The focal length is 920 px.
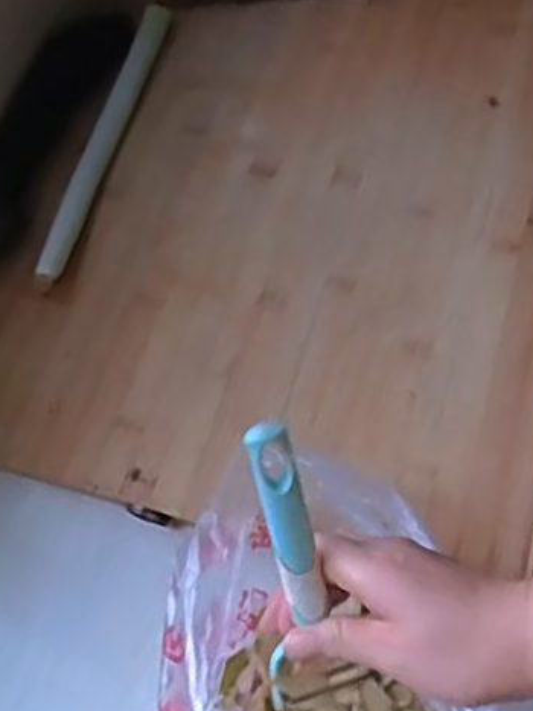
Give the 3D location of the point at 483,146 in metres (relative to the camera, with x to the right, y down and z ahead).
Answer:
(0.170, -0.164, 0.704)

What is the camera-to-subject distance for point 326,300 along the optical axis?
0.67 m

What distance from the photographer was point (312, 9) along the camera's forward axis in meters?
0.77

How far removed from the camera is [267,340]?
64.7cm

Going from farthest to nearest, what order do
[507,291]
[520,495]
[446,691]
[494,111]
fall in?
[494,111] → [507,291] → [520,495] → [446,691]

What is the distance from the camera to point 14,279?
2.286 feet

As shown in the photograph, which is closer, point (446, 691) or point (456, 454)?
point (446, 691)

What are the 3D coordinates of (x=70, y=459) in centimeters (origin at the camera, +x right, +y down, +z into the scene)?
(-13.1, 6.8, 62.5)

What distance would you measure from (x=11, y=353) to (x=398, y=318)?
0.28m

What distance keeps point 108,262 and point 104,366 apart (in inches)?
3.36

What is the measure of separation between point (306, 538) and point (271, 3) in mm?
525

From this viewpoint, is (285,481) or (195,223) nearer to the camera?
(285,481)

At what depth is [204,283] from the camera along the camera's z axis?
67.2cm

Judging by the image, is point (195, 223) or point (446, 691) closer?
point (446, 691)

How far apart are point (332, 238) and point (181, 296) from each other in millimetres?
121

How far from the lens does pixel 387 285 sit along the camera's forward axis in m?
0.67

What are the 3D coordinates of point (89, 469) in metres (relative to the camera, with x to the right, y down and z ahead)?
(-0.118, 0.075, 0.623)

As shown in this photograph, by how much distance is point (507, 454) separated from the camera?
608mm

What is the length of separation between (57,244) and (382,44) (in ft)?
1.05

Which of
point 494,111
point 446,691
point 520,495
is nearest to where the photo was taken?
point 446,691

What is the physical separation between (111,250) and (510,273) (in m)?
0.30

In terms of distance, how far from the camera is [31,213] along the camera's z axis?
0.73 metres

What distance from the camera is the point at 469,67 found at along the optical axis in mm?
744
